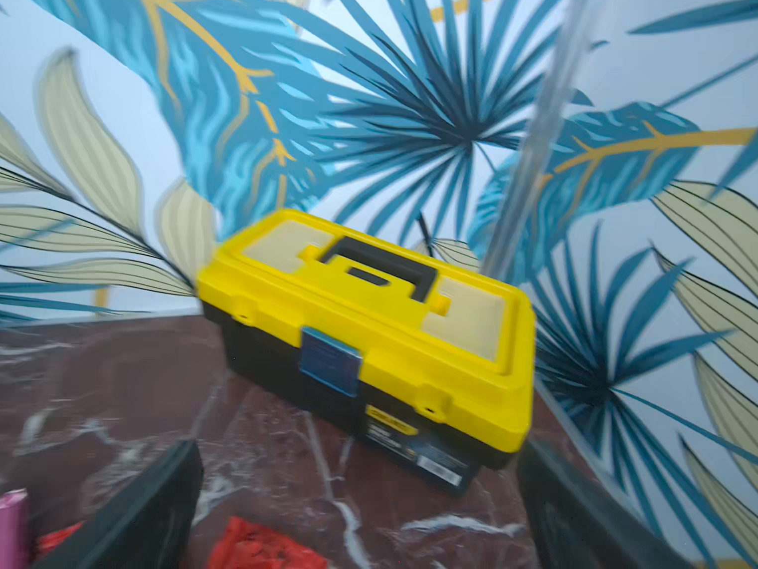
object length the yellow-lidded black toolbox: 14 in
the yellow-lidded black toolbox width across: 8 in
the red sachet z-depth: 12 in
